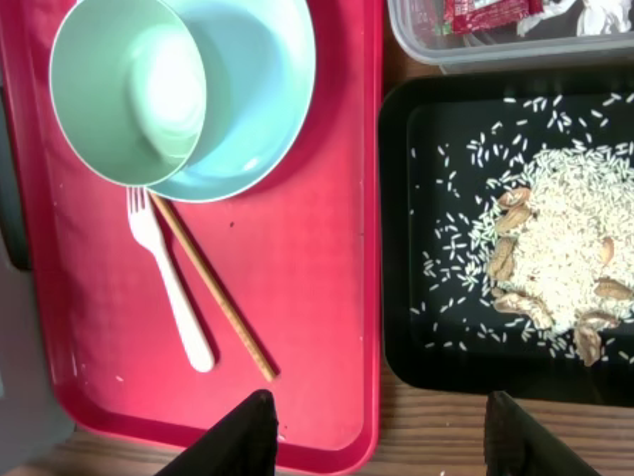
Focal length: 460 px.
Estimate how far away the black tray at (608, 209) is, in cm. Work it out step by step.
Actual size ≈ 19.5 cm
Opposite edges: (608, 68), (608, 404)
Size in pixels = 404 - 68 = 336 px
Distance = focal length * actual size / size in pixels = 460 * 19.5 / 336 = 26.7 cm
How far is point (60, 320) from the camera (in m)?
0.395
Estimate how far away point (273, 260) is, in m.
0.340
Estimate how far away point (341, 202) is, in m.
0.318
